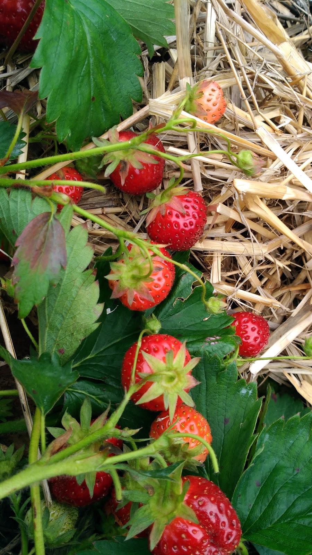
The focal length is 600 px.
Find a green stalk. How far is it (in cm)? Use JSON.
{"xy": [140, 245], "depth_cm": 23.1}
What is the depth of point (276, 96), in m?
0.33
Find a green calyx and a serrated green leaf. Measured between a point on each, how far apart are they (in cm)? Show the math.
Green calyx: at (79, 434), depth: about 24.3 cm
Serrated green leaf: at (226, 417), depth: about 29.5 cm
Difference in the image plane: about 6.6 cm
Depth difference = 29.5 - 24.3 = 5.2 cm
Straight-line distance = sqrt(difference in the image plane^2 + depth difference^2) = sqrt(6.6^2 + 5.2^2) = 8.4 cm
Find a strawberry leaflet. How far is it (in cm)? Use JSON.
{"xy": [37, 261], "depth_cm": 22.9}
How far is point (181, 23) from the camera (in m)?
0.28
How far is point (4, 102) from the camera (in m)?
0.26
